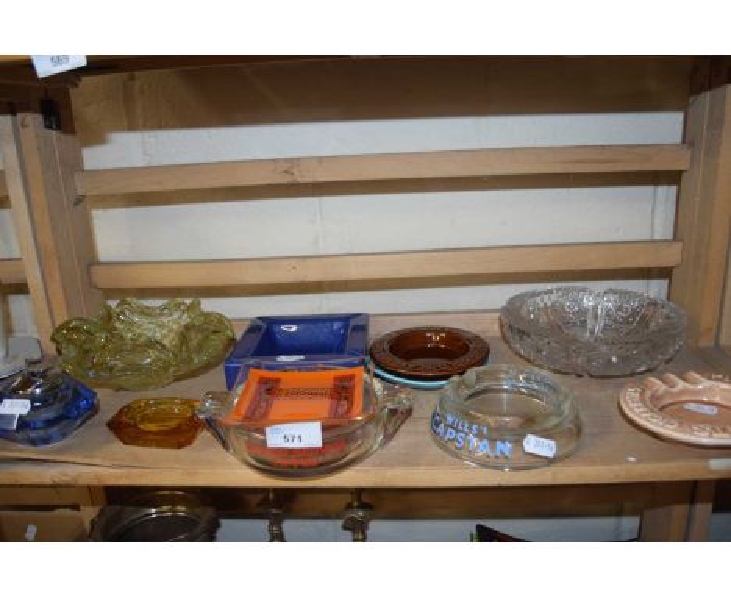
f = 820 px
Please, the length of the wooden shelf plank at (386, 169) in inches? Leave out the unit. 28.2
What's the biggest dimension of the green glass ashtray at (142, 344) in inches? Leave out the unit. 8.0
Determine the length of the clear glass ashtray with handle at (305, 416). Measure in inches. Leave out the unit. 8.1
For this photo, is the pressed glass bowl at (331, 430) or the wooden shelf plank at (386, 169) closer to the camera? pressed glass bowl
